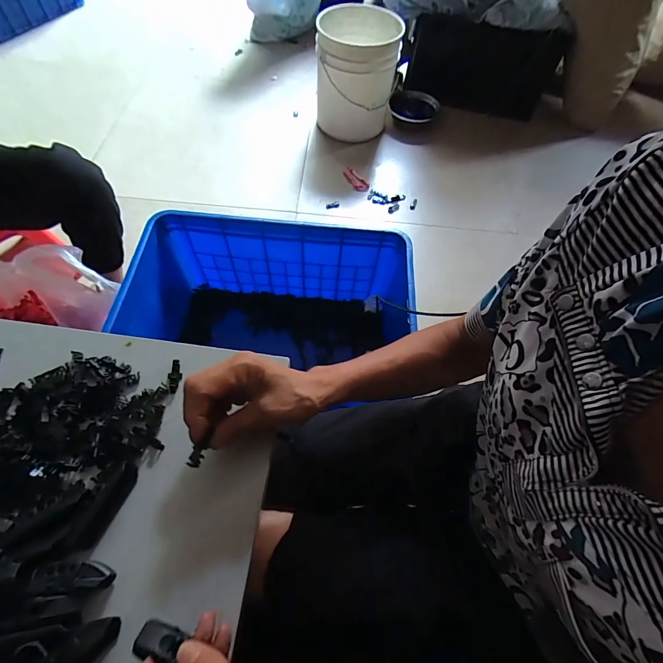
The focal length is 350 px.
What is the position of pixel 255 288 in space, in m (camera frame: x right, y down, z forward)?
(-0.226, -0.127, 1.039)

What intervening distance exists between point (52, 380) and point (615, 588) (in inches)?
18.69

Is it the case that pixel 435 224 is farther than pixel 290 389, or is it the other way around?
pixel 435 224

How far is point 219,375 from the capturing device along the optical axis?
0.914 feet

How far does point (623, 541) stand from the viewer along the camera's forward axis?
20.6 centimetres

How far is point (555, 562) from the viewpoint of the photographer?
0.774 ft

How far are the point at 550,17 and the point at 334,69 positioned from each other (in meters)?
0.807

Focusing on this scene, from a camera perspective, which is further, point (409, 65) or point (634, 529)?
point (409, 65)

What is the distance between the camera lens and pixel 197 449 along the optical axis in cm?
28.5

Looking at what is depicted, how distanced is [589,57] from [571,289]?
1606 mm

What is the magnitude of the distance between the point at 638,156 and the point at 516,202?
124.8 centimetres

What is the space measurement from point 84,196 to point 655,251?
36.92 inches

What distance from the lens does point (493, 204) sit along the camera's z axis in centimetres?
131.5

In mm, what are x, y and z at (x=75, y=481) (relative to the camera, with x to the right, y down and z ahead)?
(-229, 135, 314)

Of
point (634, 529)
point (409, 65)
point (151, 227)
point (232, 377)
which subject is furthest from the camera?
point (409, 65)

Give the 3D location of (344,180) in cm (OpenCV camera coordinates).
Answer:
(5.2, -61.2, 142.1)

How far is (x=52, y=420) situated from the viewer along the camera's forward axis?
32.7 centimetres

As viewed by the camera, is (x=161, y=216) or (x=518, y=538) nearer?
(x=518, y=538)

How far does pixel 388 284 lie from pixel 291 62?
4.803 feet

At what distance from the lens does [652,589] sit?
189 millimetres

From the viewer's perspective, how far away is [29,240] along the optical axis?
90.2 cm

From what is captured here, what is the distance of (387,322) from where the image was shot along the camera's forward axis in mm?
1009

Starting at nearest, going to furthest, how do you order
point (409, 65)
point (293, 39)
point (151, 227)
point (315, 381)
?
point (315, 381) < point (151, 227) < point (409, 65) < point (293, 39)
